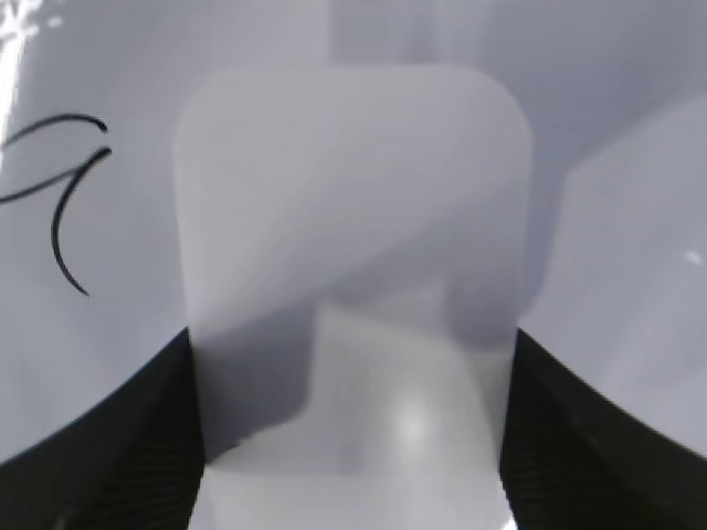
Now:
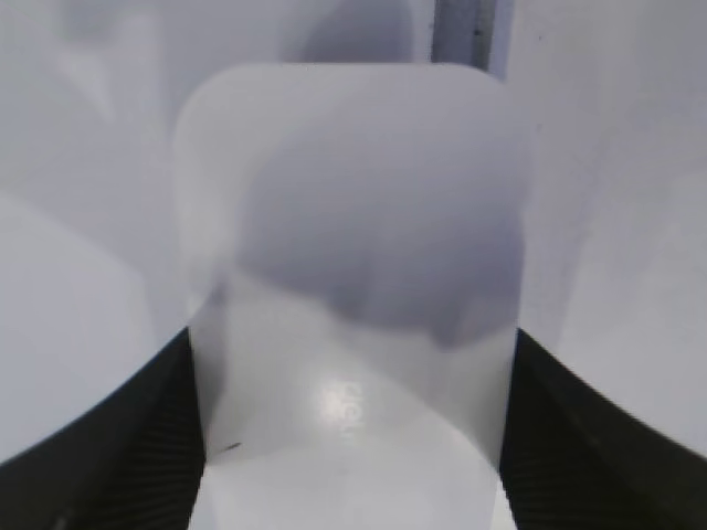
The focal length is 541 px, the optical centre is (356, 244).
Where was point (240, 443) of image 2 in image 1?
moved
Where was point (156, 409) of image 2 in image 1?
on the gripper
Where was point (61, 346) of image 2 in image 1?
[634, 143]
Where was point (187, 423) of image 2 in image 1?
on the gripper
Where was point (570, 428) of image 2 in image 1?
on the gripper
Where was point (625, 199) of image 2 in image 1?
out of view
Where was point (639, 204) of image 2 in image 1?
out of view
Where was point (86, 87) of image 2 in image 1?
out of view
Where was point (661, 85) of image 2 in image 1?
out of view
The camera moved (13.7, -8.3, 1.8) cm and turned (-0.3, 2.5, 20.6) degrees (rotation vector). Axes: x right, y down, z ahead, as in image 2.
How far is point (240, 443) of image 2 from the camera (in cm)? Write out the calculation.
Same point in image 1: it moved, so can't triangulate
Estimated depth ≈ 11.0 cm
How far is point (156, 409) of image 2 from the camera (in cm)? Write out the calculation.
Same point in image 1: it moves with the camera, so can't triangulate
Estimated depth ≈ 8.4 cm
